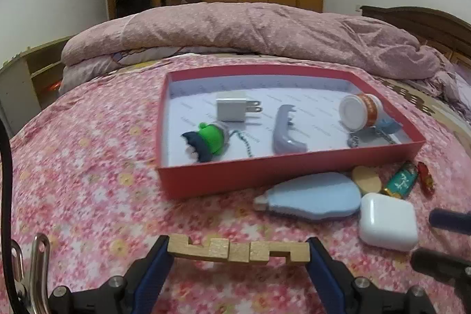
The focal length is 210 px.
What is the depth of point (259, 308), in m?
0.10
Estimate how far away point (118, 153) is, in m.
0.17
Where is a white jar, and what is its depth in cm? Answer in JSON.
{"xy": [360, 111], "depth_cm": 18.7}
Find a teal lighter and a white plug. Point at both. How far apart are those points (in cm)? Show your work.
Teal lighter: at (401, 182), depth: about 15.6 cm
White plug: at (232, 109), depth: about 19.2 cm
Difference in the image plane: about 17.4 cm
Depth difference = 19.2 - 15.6 = 3.6 cm
Total distance = sqrt(difference in the image plane^2 + depth difference^2) = sqrt(17.4^2 + 3.6^2) = 17.8 cm
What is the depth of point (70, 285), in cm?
10.1
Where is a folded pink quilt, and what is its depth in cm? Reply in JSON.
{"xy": [246, 30], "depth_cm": 54.8}
